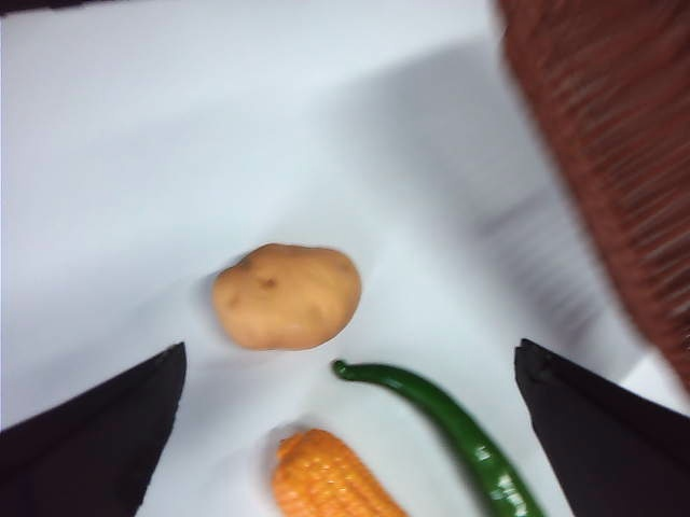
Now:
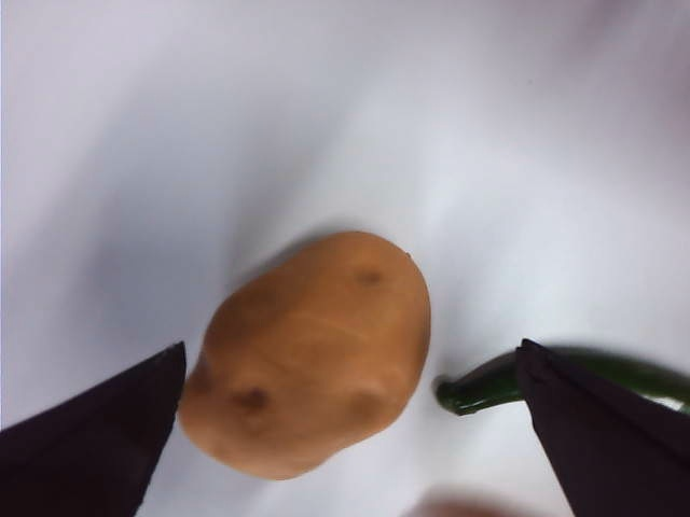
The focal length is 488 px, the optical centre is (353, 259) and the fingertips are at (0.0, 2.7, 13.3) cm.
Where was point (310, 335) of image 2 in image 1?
[309, 269]
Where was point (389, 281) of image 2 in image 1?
[351, 273]
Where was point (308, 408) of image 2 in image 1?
[292, 300]
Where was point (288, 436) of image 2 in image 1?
[275, 308]
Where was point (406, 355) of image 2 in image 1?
[344, 307]
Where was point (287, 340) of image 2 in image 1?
[297, 265]
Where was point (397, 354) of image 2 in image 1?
[340, 303]
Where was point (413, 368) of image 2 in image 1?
[342, 317]
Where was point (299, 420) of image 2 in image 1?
[284, 303]
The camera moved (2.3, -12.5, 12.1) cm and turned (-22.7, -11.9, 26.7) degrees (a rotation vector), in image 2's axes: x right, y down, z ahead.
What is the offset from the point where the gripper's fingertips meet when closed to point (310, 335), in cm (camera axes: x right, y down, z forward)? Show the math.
Match in image 1: (309, 269)
Lens distortion: small
With the camera's turn undone = (309, 269) rotated by (22.7, 11.9, -26.7) degrees = (371, 69)
Shift in y = 69 - 335 = -266 px
Pixels from centre = 69 - 259 = -190 px
Depth = (focal length * move down - pixels from centre * move ahead) / shift = (488 * (-12.5) - (-190) * 12.1) / (-266) = (-6100 - (-2299)) / (-266) = -3801 / (-266) = 14.3 cm
Right of the camera = (x - centre x) * depth / focal length = (310 - 353) * 14.3 / 488 = -1.3 cm
Down from the camera = (y - centre y) * depth / focal length = (335 - 259) * 14.3 / 488 = 2.2 cm
From the fingertips = (right, down, depth) - fingertips = (-1.3, 2.2, 14.3) - (0.0, 2.7, 13.3) = (-1.3, -0.5, 1.0) cm
Would the fingertips close on that exact spot? maybe
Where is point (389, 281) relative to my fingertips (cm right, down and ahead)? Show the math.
Match in image 1: (351, 273)
Lens distortion: small
With the camera's turn undone = (351, 273) rotated by (22.7, 11.9, -26.7) degrees = (414, 50)
Shift in y = 50 - 281 = -231 px
Pixels from centre = 50 - 259 = -209 px
Depth = (focal length * move down - pixels from centre * move ahead) / shift = (488 * (-12.5) - (-209) * 12.1) / (-231) = (-6100 - (-2528.9)) / (-231) = -3571.1 / (-231) = 15.5 cm
Right of the camera = (x - centre x) * depth / focal length = (389 - 353) * 15.5 / 488 = 1.1 cm
Down from the camera = (y - centre y) * depth / focal length = (281 - 259) * 15.5 / 488 = 0.7 cm
From the fingertips = (right, down, depth) - fingertips = (1.1, 0.7, 15.5) - (0.0, 2.7, 13.3) = (1.1, -2.0, 2.2) cm
Would the fingertips close on that exact spot? no
